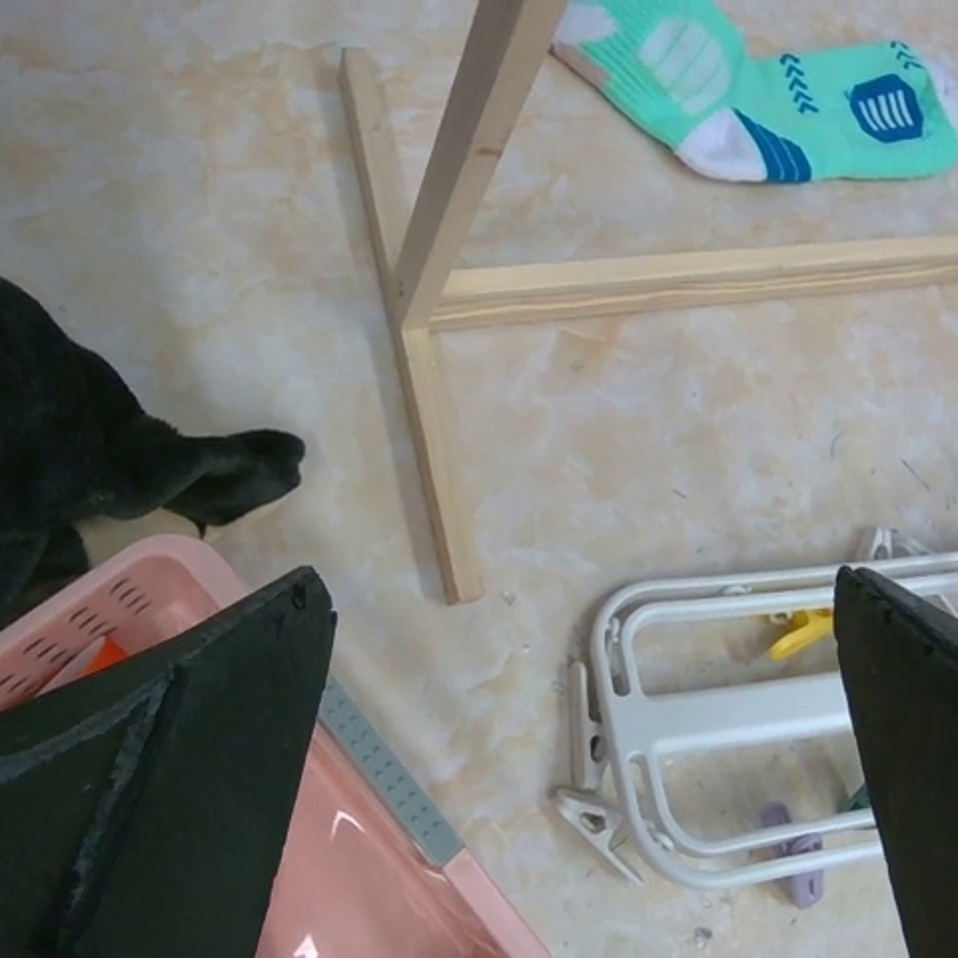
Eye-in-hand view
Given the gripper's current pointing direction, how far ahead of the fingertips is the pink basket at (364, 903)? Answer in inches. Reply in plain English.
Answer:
Counting only the direction the gripper points, the pink basket at (364, 903) is ahead of the jaw tips by 0.4 in.
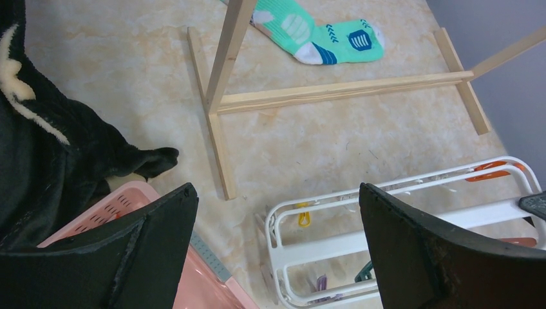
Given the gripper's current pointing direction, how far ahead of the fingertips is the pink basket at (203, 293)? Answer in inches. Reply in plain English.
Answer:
Counting only the direction the gripper points, the pink basket at (203, 293) is ahead of the jaw tips by 0.4 in.
